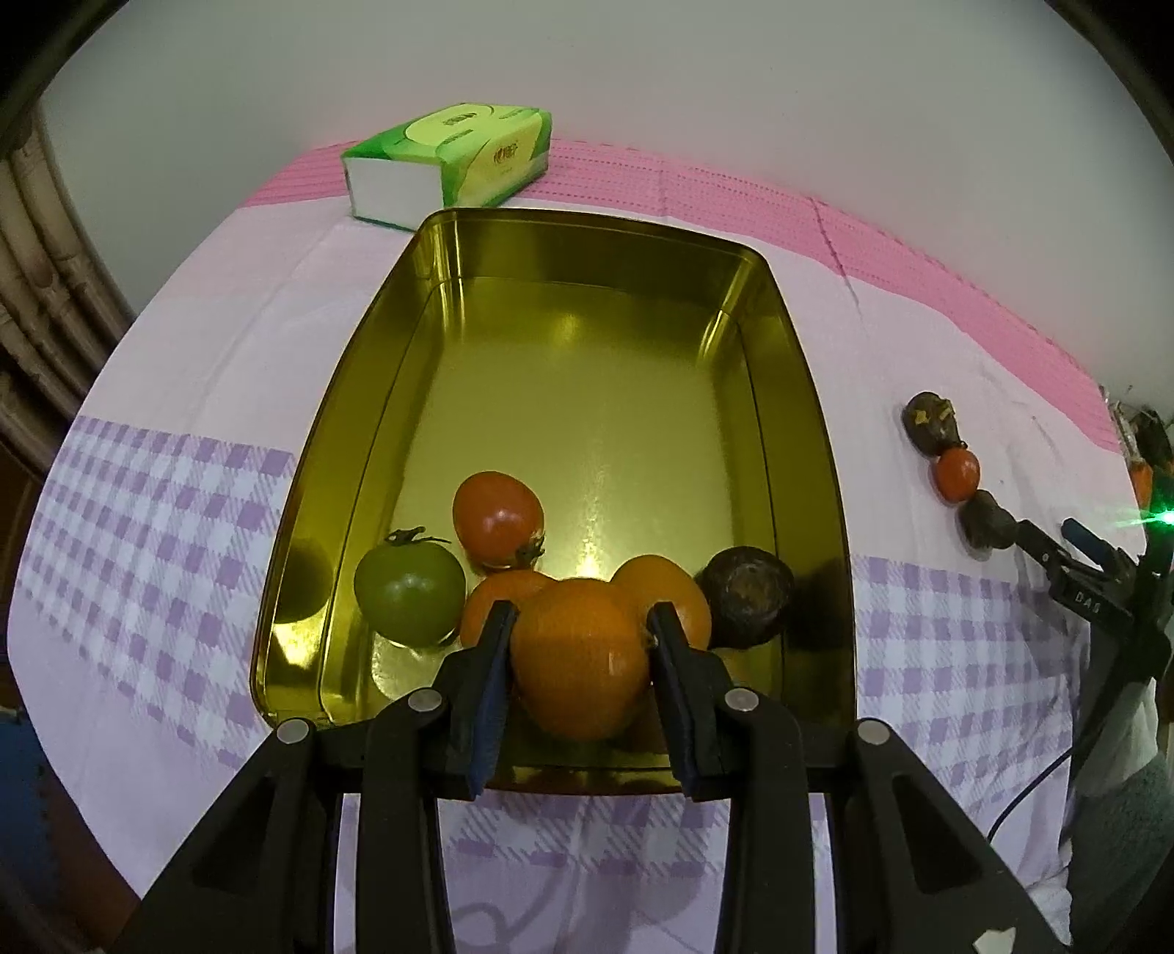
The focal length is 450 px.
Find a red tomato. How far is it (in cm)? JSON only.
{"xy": [499, 528], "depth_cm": 14.4}
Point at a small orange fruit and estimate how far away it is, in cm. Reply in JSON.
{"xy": [577, 643], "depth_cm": 9.5}
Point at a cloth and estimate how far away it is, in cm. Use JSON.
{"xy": [254, 286], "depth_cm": 22.4}
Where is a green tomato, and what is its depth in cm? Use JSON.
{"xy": [409, 584], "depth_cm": 12.7}
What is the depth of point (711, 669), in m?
0.086
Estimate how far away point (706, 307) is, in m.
0.239
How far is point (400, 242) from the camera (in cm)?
24.8
